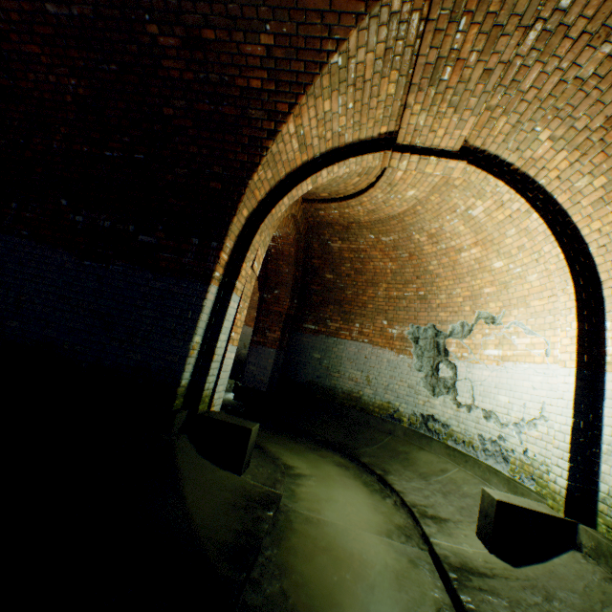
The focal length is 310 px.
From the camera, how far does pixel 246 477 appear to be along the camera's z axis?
3.60 metres

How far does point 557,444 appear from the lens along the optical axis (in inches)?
137

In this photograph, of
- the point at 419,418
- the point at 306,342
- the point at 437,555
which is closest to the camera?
the point at 437,555

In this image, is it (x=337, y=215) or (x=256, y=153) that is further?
(x=337, y=215)

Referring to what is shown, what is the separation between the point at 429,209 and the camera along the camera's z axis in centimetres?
556

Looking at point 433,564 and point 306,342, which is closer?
point 433,564

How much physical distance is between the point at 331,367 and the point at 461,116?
20.2ft

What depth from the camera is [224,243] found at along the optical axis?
388cm

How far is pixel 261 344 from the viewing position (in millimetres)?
8023

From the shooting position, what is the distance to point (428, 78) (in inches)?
124

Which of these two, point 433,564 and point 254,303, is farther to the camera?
point 254,303

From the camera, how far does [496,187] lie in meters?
4.03

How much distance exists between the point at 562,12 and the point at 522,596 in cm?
480

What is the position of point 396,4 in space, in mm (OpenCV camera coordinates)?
(778, -2598, 2635)

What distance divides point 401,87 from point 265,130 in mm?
1596

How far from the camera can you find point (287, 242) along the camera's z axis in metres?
7.20

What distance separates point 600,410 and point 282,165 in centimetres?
460

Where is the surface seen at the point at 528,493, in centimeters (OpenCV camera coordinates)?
(282, 238, 388)

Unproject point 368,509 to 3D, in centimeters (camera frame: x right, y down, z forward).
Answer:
(80, 260, 392)

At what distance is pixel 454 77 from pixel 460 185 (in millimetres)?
1903

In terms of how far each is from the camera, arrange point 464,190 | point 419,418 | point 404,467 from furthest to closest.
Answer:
point 419,418, point 404,467, point 464,190

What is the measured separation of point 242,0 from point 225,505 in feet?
15.5

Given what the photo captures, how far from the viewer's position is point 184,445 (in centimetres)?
342
